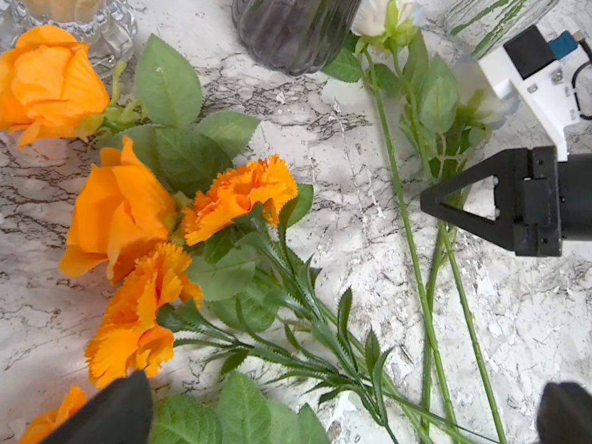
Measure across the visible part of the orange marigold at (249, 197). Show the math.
Physical span ≈ 6.9 cm
Edges: (183, 216), (296, 184)
Span in pixels = √((296 − 183)² + (216 − 184)²) = 117 px
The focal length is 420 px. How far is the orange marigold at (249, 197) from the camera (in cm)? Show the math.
Depth = focal length × physical span ÷ span in pixels = 420 × 6.9 ÷ 117 = 24.8 cm
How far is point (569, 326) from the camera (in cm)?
42.4
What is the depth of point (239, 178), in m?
0.238
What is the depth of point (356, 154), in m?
0.381
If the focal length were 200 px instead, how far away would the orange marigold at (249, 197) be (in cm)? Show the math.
Depth = focal length × physical span ÷ span in pixels = 200 × 6.9 ÷ 117 = 11.8 cm
